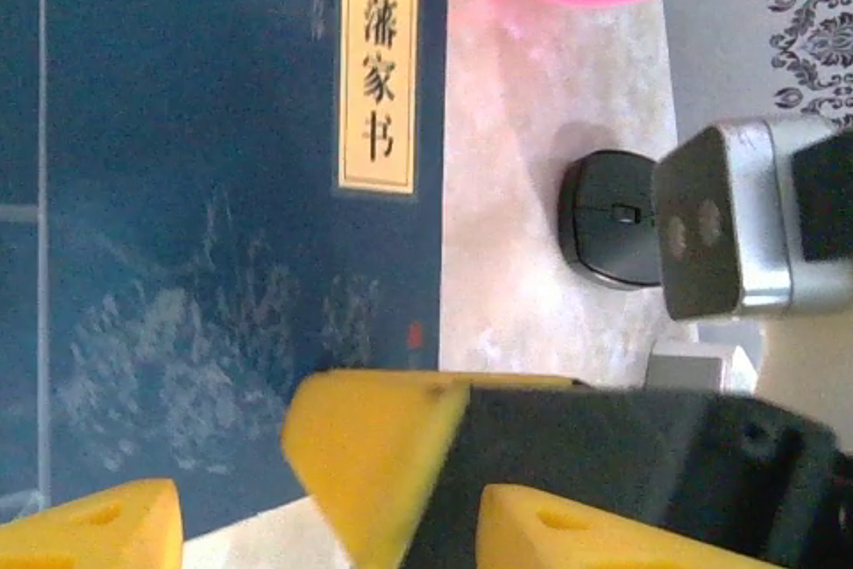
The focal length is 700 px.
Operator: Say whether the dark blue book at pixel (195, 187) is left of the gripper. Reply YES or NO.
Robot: YES
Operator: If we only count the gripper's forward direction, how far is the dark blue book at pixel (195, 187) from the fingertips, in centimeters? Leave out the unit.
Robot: 6.6
